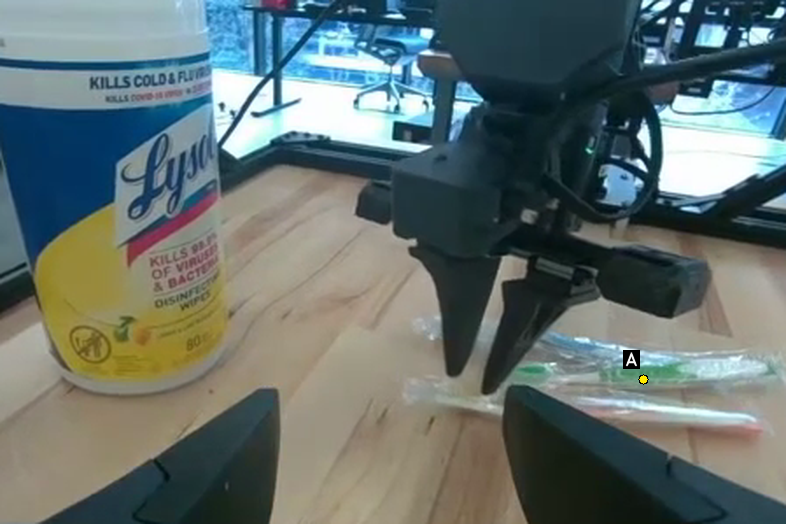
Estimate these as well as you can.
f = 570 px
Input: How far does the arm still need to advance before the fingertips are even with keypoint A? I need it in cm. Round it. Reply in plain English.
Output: About 23 centimeters, forward only.
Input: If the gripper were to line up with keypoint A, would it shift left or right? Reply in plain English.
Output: Right, that's it.
